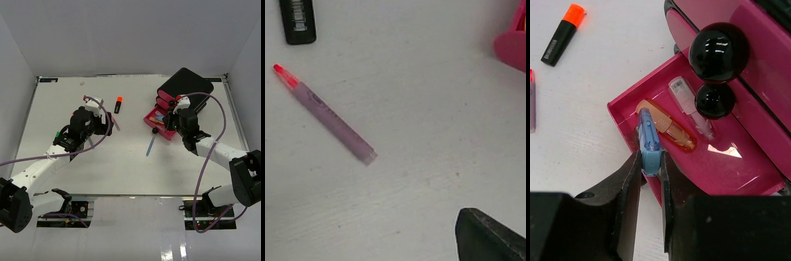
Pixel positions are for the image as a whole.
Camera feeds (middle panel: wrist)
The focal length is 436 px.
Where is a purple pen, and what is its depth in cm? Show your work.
Location: (327, 117)
Edges: (273, 65), (373, 161)
Size in pixels = √((373 - 273)² + (161 - 65)²) = 139 px
Physical size ≈ 10.6 cm
Depth = focal length · physical size / size in pixels = 436 · 10.6 / 139 = 33.2 cm
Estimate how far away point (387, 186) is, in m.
0.325
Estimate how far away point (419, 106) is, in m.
0.344
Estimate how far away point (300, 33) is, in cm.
33.7
